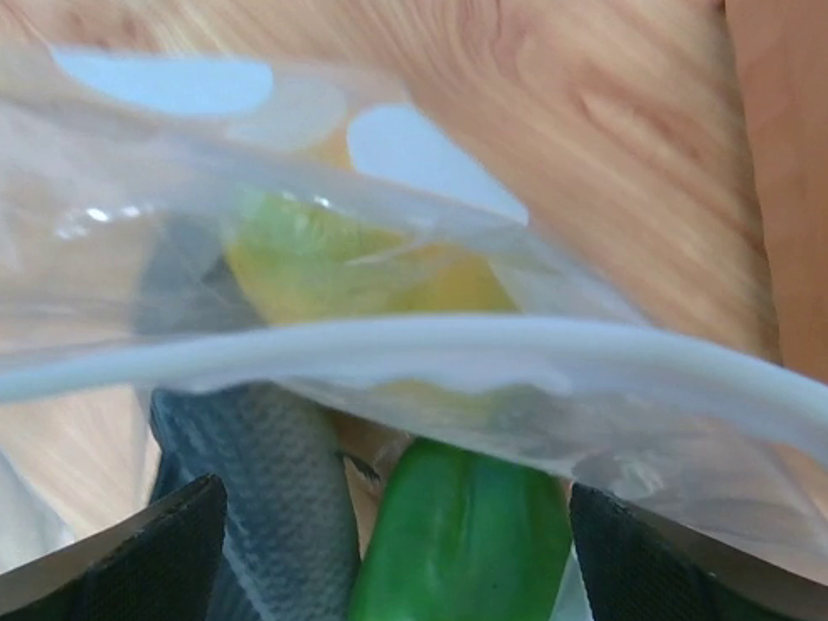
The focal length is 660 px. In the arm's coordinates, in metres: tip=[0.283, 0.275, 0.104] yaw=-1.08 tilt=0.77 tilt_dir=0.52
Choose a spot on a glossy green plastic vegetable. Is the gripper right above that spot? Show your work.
Glossy green plastic vegetable: at (453, 598)
Spot straight below the gripper: (402, 463)
Offset right in the picture ≈ 0.014 m
Offset up in the picture ≈ -0.033 m
Picture right, in the arm's axes = (cos(yaw), sin(yaw)) = (cos(-1.08), sin(-1.08)) = (0.471, -0.882)
Picture up, in the arm's axes = (-sin(yaw), cos(yaw)) = (0.882, 0.471)
Move = offset right × picture right + offset up × picture up = 0.014 × (0.471, -0.882) + (-0.033) × (0.882, 0.471) = (-0.023, -0.028) m
Target = tip + move = (0.283, 0.275) + (-0.023, -0.028) = (0.260, 0.247) m
Distance to move = √((-0.023)² + (-0.028)²) = 0.036 m
Lined up (within 0.02 m)? 0.036 ≥ 0.02, so no
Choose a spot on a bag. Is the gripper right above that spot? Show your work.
Bag: at (105, 228)
Spot straight below the gripper: (402, 463)
Offset right in the picture ≈ -0.108 m
Offset up in the picture ≈ 0.074 m
Picture right, in the arm's axes = (cos(yaw), sin(yaw)) = (cos(-1.08), sin(-1.08)) = (0.471, -0.882)
Picture up, in the arm's axes = (-sin(yaw), cos(yaw)) = (0.882, 0.471)
Move = offset right × picture right + offset up × picture up = -0.108 × (0.471, -0.882) + 0.074 × (0.882, 0.471) = (0.014, 0.130) m
Target = tip + move = (0.283, 0.275) + (0.014, 0.130) = (0.297, 0.405) m
Distance to move = √(0.014² + 0.130²) = 0.131 m
Lined up (within 0.02 m)? 0.131 ≥ 0.02, so no
